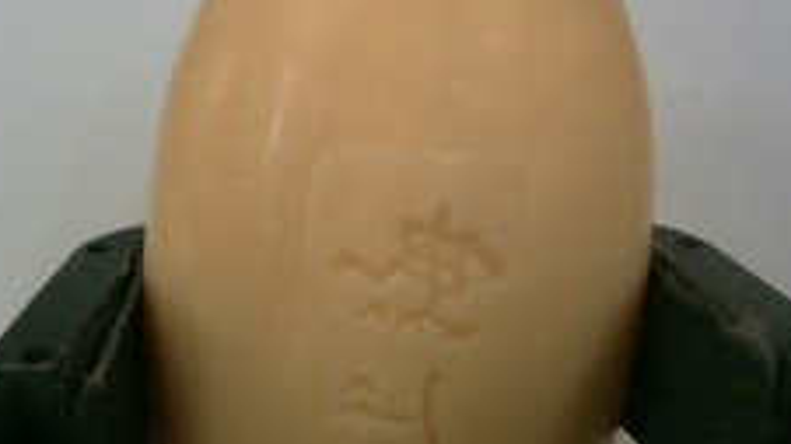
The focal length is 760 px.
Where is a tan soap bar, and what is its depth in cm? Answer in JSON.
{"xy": [400, 242], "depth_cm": 7.4}
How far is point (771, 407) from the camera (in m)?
0.068
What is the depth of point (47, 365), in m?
0.068
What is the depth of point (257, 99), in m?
0.075
